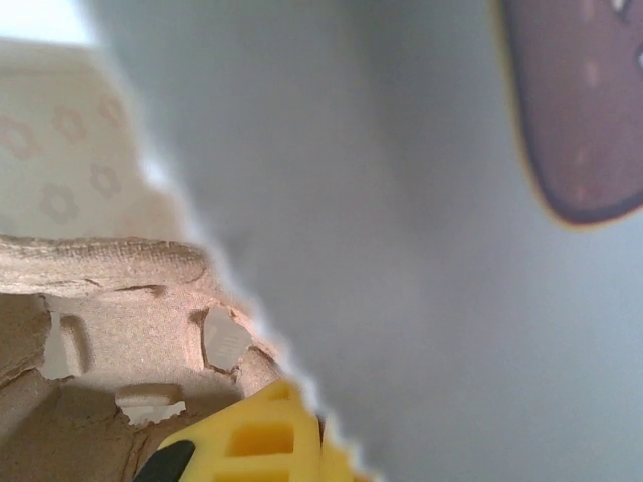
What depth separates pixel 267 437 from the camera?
0.069 m

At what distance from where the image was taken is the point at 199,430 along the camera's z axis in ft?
0.215

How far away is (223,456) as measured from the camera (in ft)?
0.194

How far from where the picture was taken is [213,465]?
5.7cm
